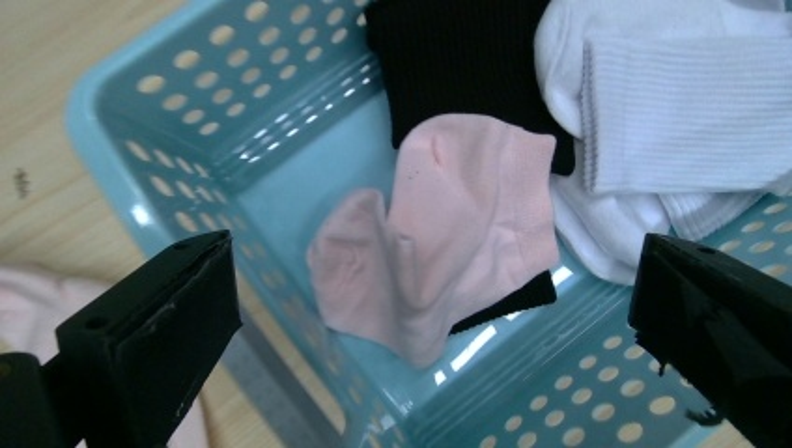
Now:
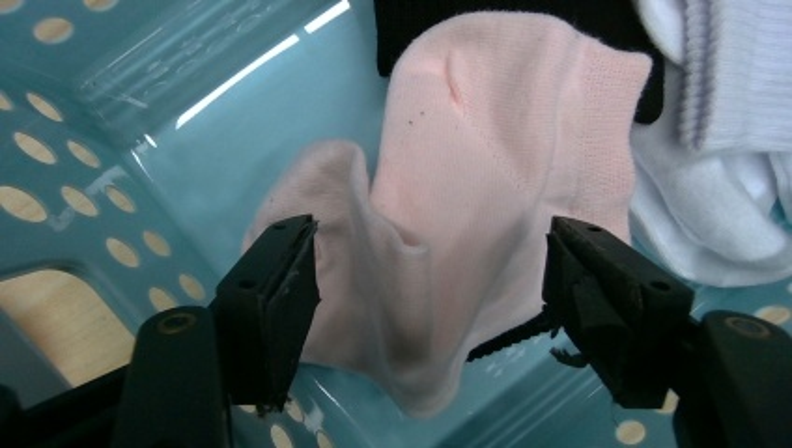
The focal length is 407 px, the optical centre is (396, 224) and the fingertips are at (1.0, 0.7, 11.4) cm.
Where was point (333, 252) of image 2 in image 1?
[363, 257]
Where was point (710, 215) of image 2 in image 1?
[611, 235]
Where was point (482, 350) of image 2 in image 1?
[462, 325]
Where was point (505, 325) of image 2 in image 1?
[475, 307]
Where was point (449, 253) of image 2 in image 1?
[433, 253]
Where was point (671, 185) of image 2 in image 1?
[586, 215]
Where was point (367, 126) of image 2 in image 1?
[384, 178]
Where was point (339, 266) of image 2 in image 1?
[367, 266]
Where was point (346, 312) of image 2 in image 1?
[373, 299]
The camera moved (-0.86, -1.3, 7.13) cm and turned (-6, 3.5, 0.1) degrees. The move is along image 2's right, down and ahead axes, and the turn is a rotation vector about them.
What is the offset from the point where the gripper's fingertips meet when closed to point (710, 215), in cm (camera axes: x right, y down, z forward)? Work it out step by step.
Match in image 1: (611, 235)
Lens distortion: small
Without the rotation = (611, 235) rotated by (6, -3.5, -0.1) degrees = (581, 192)
Parallax in x = 581 − 710 = -129 px
Pixels from centre = 581 − 396 = 185 px
Depth = (focal length × move right − pixels from centre × move ahead) / parallax = (407 × (-0.86) − 185 × 7.13) / (-129) = (-350.02 − 1319.05) / (-129) = -1669.07 / (-129) = 12.9 cm
Right of the camera = (x − centre x) × depth / focal length = (710 − 396) × 12.9 / 407 = 10.0 cm
Down from the camera = (y − centre y) × depth / focal length = (215 − 224) × 12.9 / 407 = -0.3 cm
Offset = (right, down, depth) − fingertips = (10.0, -0.3, 12.9) − (1.0, 0.7, 11.4) = (9.0, -1.0, 1.5) cm
Between the fingers? no
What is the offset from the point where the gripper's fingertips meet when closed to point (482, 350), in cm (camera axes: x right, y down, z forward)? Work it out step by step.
Match in image 1: (462, 325)
Lens distortion: small
Without the rotation = (462, 325) rotated by (6, -3.5, -0.1) degrees = (436, 280)
Parallax in y = 280 − 350 = -70 px
Pixels from centre = 280 − 224 = 56 px
Depth = (focal length × move down − pixels from centre × move ahead) / parallax = (407 × (-1.3) − 56 × 7.13) / (-70) = (-529.1 − 399.28) / (-70) = -928.38 / (-70) = 13.3 cm
Right of the camera = (x − centre x) × depth / focal length = (482 − 396) × 13.3 / 407 = 2.8 cm
Down from the camera = (y − centre y) × depth / focal length = (350 − 224) × 13.3 / 407 = 4.1 cm
Offset = (right, down, depth) − fingertips = (2.8, 4.1, 13.3) − (1.0, 0.7, 11.4) = (1.8, 3.4, 1.9) cm
Between the fingers? no
